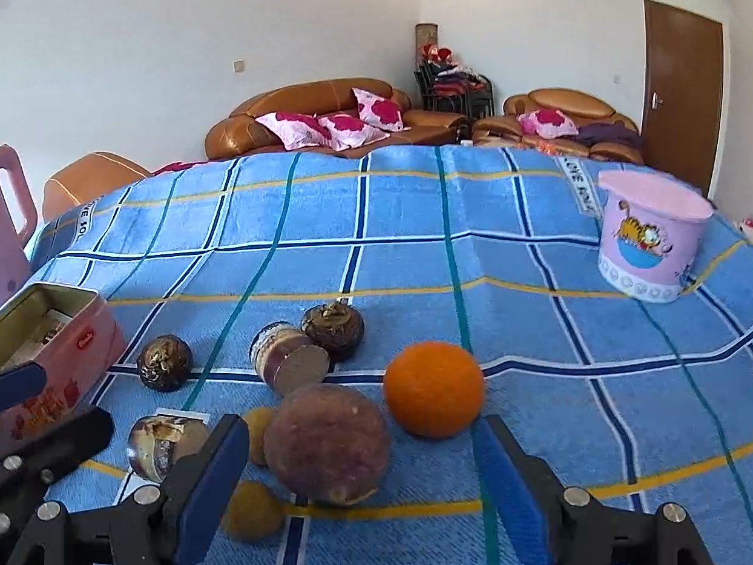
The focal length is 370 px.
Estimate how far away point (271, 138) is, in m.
2.12
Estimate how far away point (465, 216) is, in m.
0.33
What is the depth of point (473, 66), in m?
3.27
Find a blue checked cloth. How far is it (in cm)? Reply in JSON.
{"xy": [567, 449], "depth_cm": 14.5}
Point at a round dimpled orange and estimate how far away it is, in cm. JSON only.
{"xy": [434, 398], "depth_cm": 15.3}
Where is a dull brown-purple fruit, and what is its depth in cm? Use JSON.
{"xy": [328, 452], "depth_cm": 12.3}
